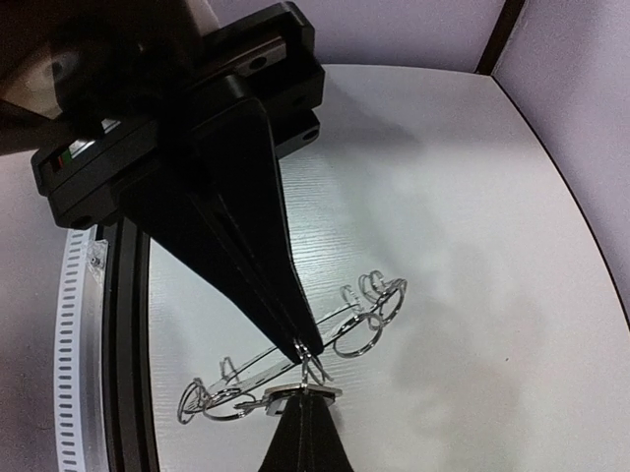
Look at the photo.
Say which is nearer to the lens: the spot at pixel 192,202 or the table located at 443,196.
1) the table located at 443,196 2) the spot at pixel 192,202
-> 2
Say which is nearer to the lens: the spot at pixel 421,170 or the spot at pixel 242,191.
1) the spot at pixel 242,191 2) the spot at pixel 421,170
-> 1
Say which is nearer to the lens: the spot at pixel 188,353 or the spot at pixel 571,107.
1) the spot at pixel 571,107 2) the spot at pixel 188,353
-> 2
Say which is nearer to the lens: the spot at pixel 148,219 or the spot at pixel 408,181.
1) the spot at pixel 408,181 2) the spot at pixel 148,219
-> 2
